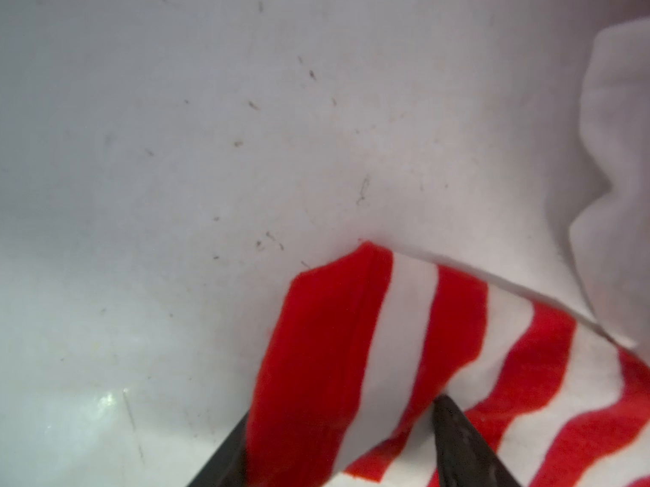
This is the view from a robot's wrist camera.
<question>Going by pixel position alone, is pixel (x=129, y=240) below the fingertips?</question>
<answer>no</answer>
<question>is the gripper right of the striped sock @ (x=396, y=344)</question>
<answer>no</answer>
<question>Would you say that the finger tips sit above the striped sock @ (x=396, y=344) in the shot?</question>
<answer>no</answer>
